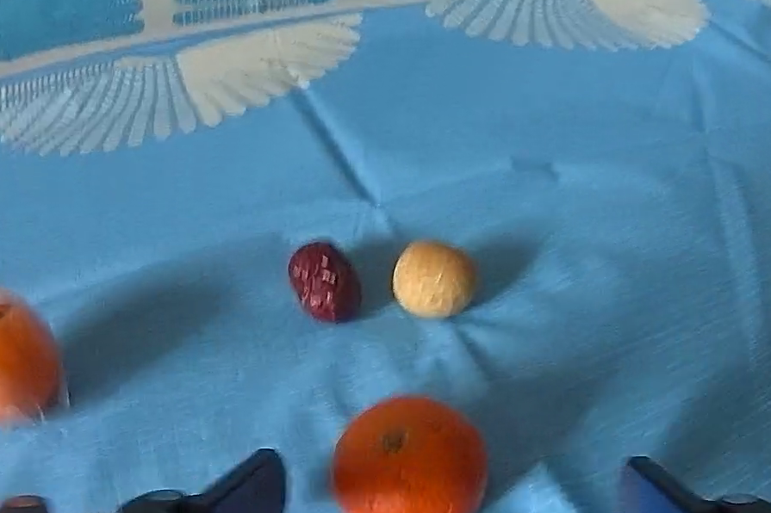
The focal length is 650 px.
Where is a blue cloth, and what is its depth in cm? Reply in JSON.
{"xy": [719, 219], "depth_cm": 24.7}
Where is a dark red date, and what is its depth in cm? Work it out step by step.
Location: (325, 281)
Endpoints: (296, 298), (355, 268)
Apparent span = √((355 − 296)² + (298 − 268)²) = 66 px
True span ≈ 2.2 cm
Distance = focal length × true span ÷ apparent span = 650 × 2.2 ÷ 66 = 21.7 cm
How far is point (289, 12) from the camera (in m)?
0.42
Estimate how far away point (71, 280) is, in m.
0.22
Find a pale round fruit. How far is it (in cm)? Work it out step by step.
Location: (435, 279)
Endpoints: (392, 279), (476, 279)
Apparent span = 476 − 392 = 84 px
True span ≈ 2.7 cm
Distance = focal length × true span ÷ apparent span = 650 × 2.7 ÷ 84 = 20.9 cm
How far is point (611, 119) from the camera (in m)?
0.31
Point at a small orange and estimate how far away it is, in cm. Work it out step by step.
Location: (409, 468)
Endpoints: (330, 471), (488, 471)
Apparent span = 488 − 330 = 158 px
True span ≈ 3.6 cm
Distance = focal length × true span ÷ apparent span = 650 × 3.6 ÷ 158 = 14.8 cm
